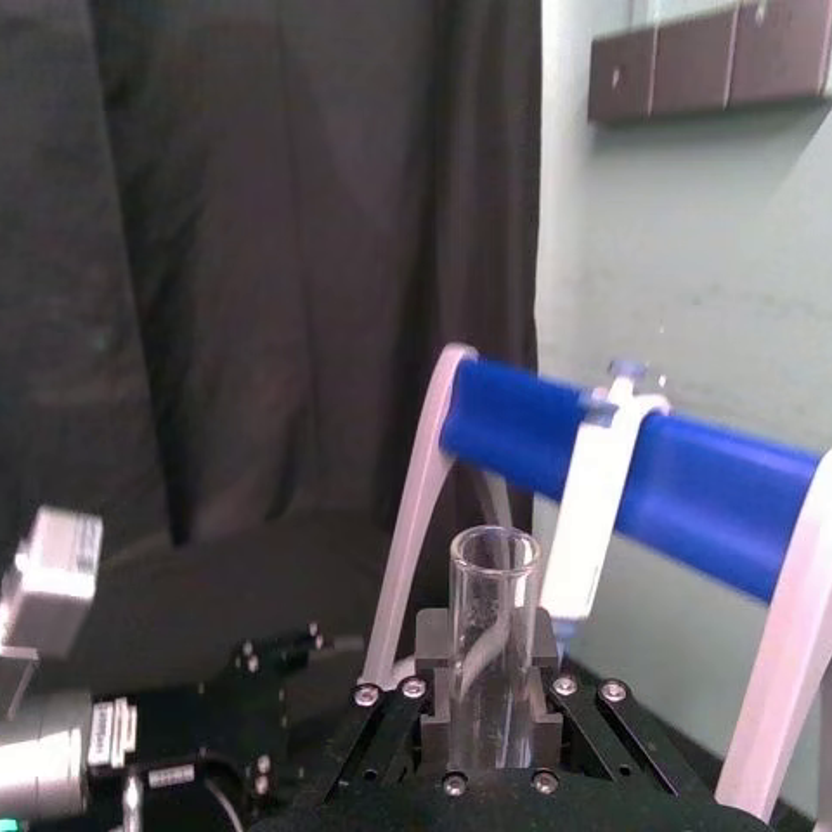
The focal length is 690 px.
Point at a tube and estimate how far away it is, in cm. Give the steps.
Position in the image: (487, 546)
Opposite edges: (454, 648), (532, 648)
Size in pixels = 532 − 454 = 78 px
Actual size ≈ 1.6 cm
Depth = focal length × actual size / size in pixels = 690 × 1.6 / 78 = 14.2 cm
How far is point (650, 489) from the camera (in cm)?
35.4
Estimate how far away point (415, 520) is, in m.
0.509
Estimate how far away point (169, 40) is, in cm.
63.8
